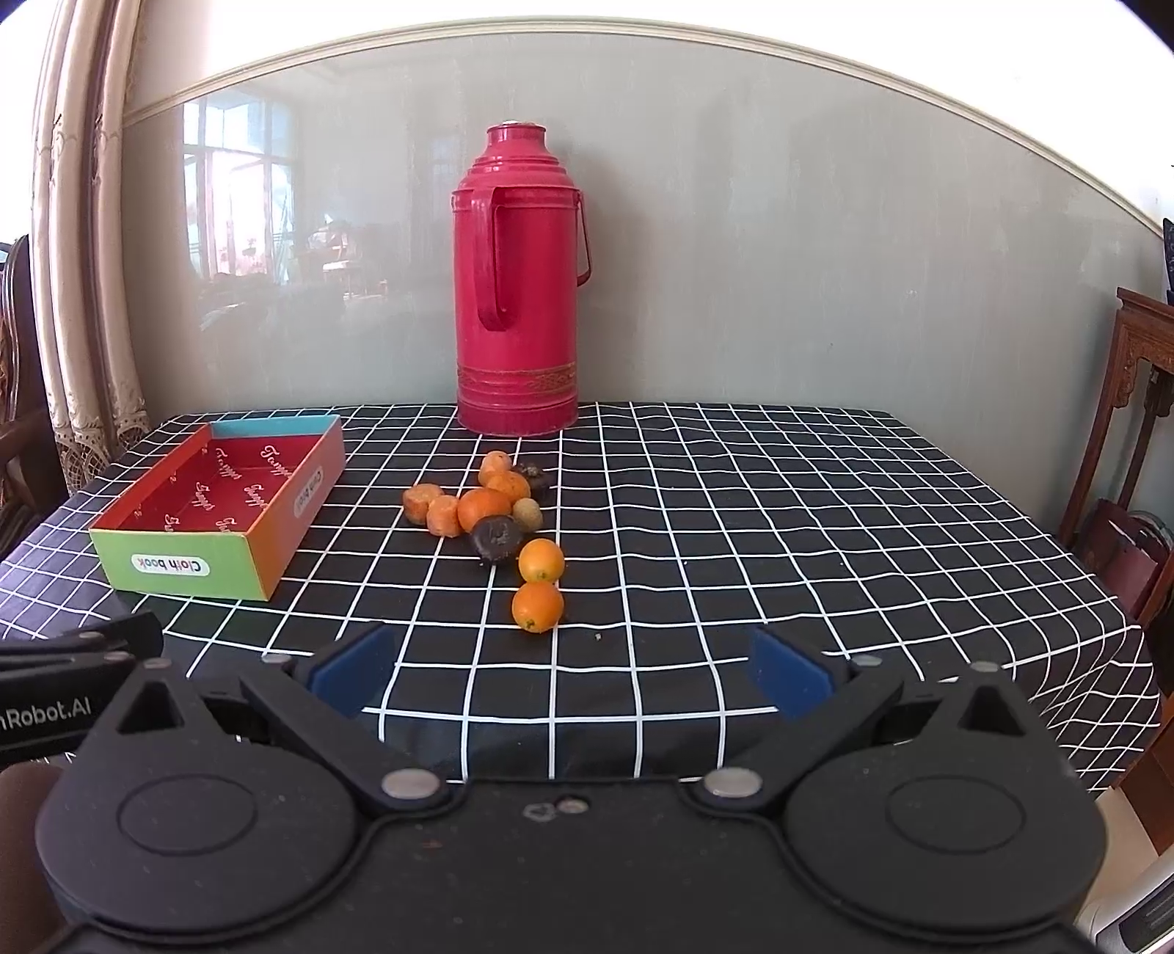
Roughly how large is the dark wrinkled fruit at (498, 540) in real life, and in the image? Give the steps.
Physical span ≈ 3.6 cm
Edges: (482, 518), (512, 558)
Span in the image = √((512 − 482)² + (558 − 518)²) = 50 px
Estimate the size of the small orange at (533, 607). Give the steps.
Physical span ≈ 3.1 cm
Edges: (511, 607), (563, 607)
Span in the image = 563 − 511 = 52 px
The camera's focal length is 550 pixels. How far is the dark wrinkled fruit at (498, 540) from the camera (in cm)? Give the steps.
Distance = focal length × physical span / span in the image = 550 × 3.6 / 50 = 39.6 cm
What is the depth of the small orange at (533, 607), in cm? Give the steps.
Distance = focal length × physical span / span in the image = 550 × 3.1 / 52 = 32.8 cm
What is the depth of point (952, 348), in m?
0.714
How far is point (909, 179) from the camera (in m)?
0.598
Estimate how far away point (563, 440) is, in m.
0.604
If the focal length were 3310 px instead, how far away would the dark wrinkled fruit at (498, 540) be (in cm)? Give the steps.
Distance = focal length × physical span / span in the image = 3310 × 3.6 / 50 = 238.3 cm
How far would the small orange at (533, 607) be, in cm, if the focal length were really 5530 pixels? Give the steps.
Distance = focal length × physical span / span in the image = 5530 × 3.1 / 52 = 329.7 cm
